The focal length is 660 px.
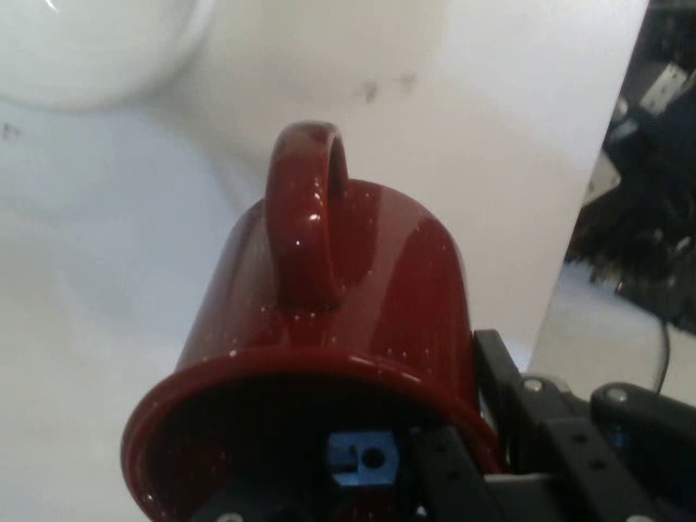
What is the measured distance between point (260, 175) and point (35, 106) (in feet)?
0.380

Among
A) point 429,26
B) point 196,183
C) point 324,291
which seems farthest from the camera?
point 196,183

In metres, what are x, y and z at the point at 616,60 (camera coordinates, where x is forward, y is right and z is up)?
(0.331, 0.133, 0.100)

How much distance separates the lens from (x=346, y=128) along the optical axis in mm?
351

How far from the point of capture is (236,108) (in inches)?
13.83

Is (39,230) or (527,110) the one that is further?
(39,230)

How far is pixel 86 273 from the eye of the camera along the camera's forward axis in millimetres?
390

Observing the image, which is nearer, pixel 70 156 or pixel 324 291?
pixel 324 291

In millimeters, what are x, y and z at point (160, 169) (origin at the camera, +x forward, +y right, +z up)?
(366, -104, 50)

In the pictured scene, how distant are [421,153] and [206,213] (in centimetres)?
12.5

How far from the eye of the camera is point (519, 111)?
342mm

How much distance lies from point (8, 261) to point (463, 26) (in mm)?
290

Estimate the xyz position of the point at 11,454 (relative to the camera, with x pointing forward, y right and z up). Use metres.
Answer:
(0.441, -0.224, -0.129)

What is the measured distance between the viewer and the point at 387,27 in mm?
333

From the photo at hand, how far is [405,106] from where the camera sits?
345 millimetres

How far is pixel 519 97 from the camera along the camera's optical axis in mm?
340

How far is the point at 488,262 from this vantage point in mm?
370

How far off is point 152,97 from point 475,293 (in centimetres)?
20.8

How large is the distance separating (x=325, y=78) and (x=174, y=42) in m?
0.086

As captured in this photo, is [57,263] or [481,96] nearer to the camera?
[481,96]

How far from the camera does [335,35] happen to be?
33.6 cm

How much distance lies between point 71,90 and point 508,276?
0.242 m

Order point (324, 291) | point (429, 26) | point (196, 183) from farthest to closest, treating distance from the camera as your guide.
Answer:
point (196, 183), point (429, 26), point (324, 291)
